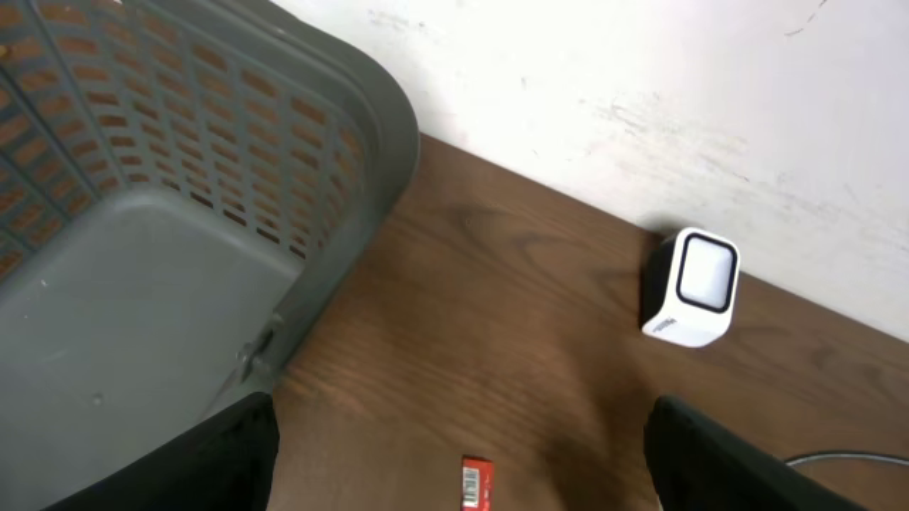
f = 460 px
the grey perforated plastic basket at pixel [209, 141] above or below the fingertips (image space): Above.
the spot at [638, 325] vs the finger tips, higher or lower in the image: Higher.
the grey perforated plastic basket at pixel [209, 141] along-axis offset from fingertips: 31.5 cm.
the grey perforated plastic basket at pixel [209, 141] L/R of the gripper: Left.
